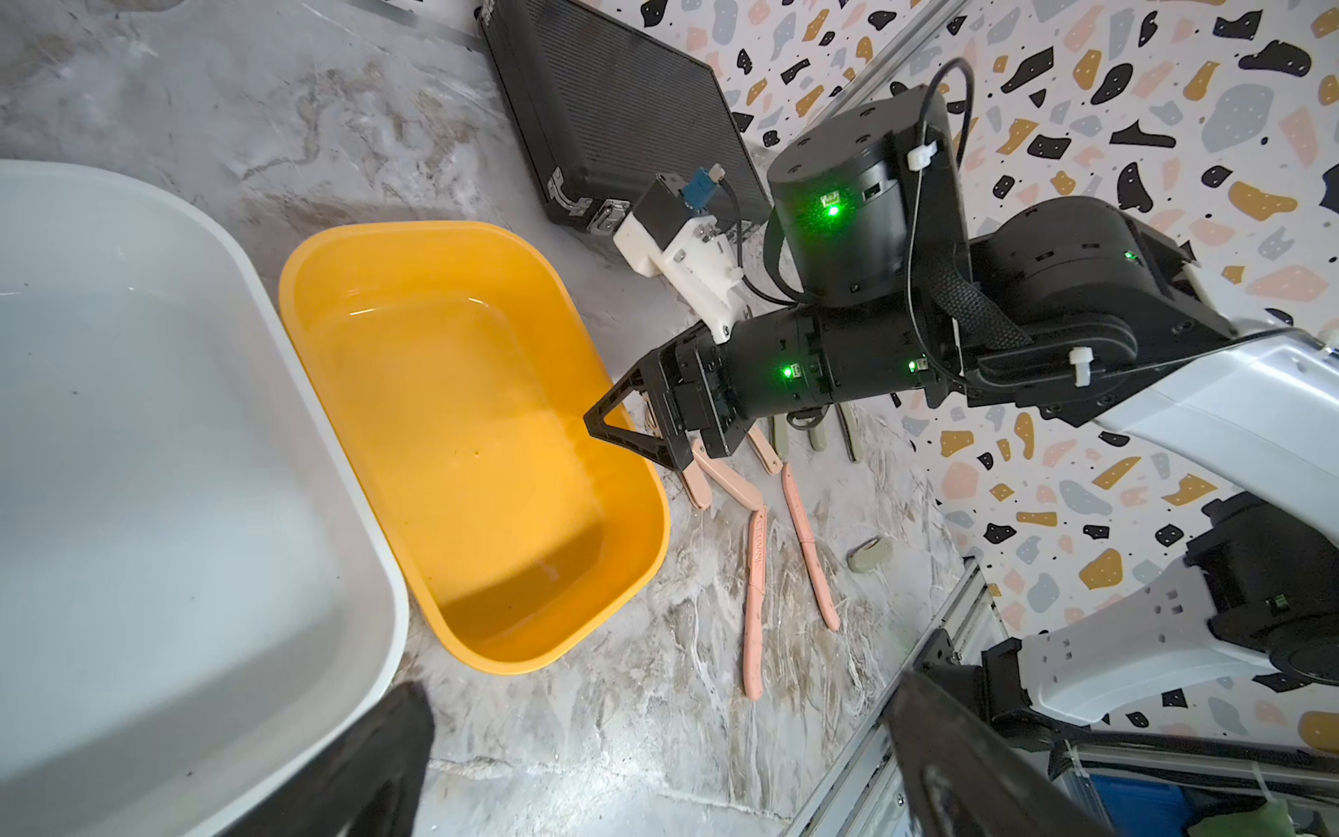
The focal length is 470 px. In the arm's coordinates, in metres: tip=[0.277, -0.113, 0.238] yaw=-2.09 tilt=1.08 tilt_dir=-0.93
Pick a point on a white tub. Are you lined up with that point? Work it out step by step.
White tub: pixel (109, 435)
Going straight down, the gripper lands at: (412, 694)
Error right in the picture: about -0.153 m
Error up in the picture: about 0.101 m
Picture right, in the arm's axes = (cos(yaw), sin(yaw)) = (cos(-2.09), sin(-2.09)) = (-0.496, -0.868)
Picture up, in the arm's axes = (-sin(yaw), cos(yaw)) = (0.868, -0.496)
Move = error right * picture right + error up * picture up = -0.153 * (-0.496, -0.868) + 0.101 * (0.868, -0.496) = (0.164, 0.083) m
Goal = tip + move = (0.277, -0.113) + (0.164, 0.083) = (0.441, -0.030) m
Length of the move = sqrt(0.164^2 + 0.083^2) = 0.184 m
Lined up (within 0.02 m)? 0.184 >= 0.02, so no
